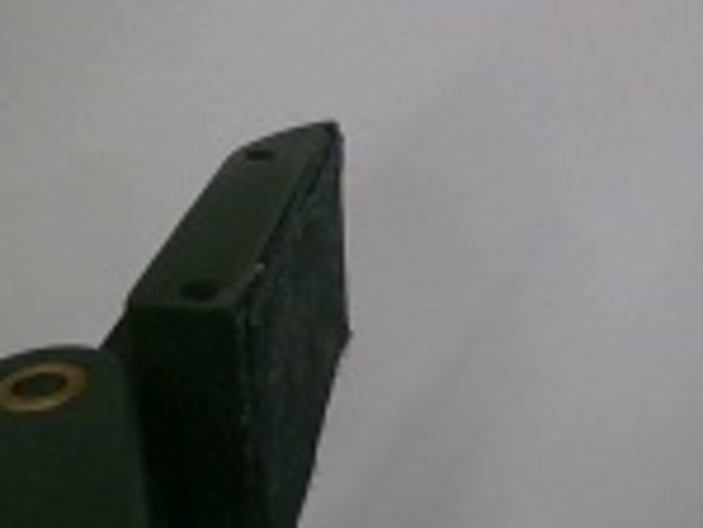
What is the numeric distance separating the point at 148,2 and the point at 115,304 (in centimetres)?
5.8

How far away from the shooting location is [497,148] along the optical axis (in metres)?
0.18

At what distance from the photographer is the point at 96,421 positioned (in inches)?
2.67

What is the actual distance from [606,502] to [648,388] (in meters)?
0.02

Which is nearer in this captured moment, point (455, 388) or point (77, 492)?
point (77, 492)

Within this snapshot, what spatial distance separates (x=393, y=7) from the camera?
7.62 inches

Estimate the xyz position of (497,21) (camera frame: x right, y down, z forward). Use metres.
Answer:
(0.029, -0.047, 0.194)

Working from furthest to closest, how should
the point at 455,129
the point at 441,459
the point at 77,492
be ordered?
the point at 455,129 → the point at 441,459 → the point at 77,492

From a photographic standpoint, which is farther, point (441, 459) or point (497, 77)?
point (497, 77)

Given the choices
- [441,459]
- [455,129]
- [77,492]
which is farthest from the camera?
[455,129]

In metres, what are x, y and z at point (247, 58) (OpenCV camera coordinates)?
(-0.018, -0.037, 0.187)

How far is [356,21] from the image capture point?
0.19 m

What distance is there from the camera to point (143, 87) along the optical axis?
0.600ft

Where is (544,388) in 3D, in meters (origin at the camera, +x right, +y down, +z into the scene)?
(0.032, 0.021, 0.169)

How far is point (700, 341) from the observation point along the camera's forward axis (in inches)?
6.88

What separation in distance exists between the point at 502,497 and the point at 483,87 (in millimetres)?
75

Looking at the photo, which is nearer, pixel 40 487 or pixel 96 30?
pixel 40 487

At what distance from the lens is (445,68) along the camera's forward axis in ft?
0.62

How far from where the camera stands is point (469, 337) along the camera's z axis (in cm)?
17.1

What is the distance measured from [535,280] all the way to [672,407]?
0.03m

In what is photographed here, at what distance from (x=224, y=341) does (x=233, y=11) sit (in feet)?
0.42

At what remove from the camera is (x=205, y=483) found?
76 millimetres
